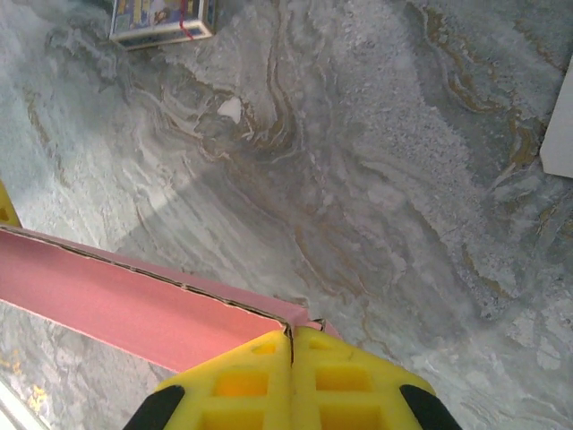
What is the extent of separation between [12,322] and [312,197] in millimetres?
284

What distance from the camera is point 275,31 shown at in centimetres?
26.7

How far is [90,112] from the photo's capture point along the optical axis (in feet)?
1.017

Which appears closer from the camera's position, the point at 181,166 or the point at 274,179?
the point at 274,179

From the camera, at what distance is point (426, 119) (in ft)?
0.740

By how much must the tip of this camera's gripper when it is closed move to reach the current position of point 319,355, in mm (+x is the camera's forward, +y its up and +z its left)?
(-18, 5, -6)

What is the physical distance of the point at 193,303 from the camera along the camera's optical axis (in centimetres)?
10.1

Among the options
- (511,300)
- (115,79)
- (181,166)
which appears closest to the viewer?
(511,300)

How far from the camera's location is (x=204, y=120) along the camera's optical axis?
0.900ft

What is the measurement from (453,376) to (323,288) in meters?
0.090

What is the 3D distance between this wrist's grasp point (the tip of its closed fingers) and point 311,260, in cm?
14.2

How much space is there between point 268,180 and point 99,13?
0.792 ft

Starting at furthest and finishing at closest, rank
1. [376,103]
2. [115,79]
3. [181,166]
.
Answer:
1. [115,79]
2. [181,166]
3. [376,103]

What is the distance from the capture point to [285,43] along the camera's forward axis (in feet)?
0.864

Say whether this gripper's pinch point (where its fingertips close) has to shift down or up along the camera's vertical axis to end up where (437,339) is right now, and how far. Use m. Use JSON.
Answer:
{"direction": "down", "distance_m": 0.039}

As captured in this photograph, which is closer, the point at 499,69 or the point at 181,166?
the point at 499,69

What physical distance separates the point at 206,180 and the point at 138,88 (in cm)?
11.1

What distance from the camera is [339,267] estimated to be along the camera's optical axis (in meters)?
0.228

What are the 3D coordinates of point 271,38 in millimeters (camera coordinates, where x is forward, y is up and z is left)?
(267, 136, 12)

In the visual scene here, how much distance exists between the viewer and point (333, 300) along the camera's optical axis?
0.744ft

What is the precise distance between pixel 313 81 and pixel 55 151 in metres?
0.242

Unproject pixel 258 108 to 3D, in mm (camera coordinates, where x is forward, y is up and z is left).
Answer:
(262, 80, 22)

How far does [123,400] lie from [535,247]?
0.299 metres

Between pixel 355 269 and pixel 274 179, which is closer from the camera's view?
pixel 355 269

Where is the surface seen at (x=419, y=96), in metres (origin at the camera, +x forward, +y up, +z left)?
(0.229, 0.078, -0.087)

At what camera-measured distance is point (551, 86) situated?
0.207 meters

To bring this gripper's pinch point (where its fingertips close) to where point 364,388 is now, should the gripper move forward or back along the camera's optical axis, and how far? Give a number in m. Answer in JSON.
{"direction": "back", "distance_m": 0.024}
